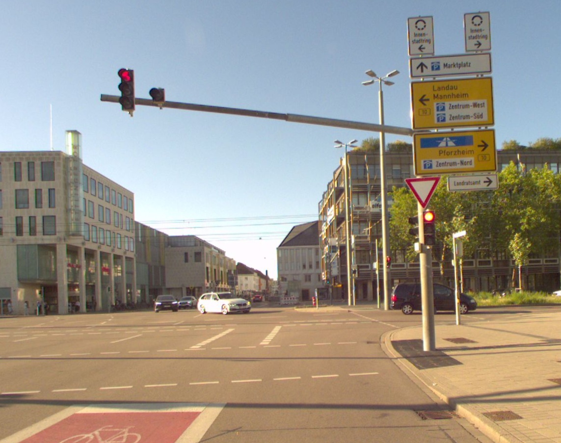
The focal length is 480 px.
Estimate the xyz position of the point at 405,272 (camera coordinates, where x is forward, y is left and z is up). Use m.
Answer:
(65.73, -17.78, -7.09)

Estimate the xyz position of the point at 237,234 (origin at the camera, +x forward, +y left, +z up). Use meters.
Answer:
(34.42, 2.93, -1.02)

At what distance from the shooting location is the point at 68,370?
9.62 m

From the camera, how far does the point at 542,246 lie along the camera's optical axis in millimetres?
53217

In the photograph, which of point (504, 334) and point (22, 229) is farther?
point (22, 229)

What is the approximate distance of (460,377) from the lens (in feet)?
24.0

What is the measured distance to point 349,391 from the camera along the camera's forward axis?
6787mm

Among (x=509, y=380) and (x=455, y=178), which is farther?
(x=455, y=178)

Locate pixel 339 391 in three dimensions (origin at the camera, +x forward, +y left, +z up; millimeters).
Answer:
(6798, -897, -2499)

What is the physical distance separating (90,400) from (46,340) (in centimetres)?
1170

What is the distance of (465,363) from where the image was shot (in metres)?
8.49

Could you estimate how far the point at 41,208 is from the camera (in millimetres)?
64852

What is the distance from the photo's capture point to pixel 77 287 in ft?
258

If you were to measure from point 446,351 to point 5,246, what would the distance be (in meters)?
66.2

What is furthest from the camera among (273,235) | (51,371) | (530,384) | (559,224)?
(559,224)

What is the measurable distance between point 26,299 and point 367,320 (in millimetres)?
58110

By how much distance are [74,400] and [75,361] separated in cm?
440

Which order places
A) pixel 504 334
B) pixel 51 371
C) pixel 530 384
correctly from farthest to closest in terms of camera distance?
1. pixel 504 334
2. pixel 51 371
3. pixel 530 384

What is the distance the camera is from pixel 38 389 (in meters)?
7.71

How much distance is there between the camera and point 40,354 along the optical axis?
12.2m

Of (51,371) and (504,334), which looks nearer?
(51,371)

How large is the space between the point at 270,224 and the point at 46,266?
41.8 m

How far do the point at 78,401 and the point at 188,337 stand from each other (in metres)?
9.59
